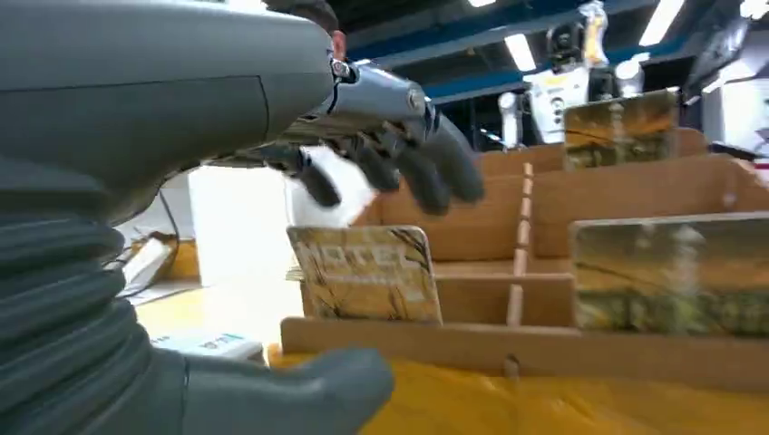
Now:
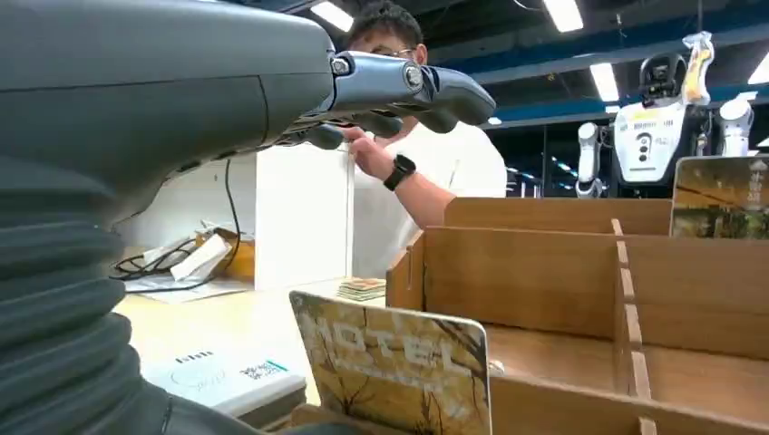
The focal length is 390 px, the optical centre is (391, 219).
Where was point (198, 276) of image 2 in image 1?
[139, 283]
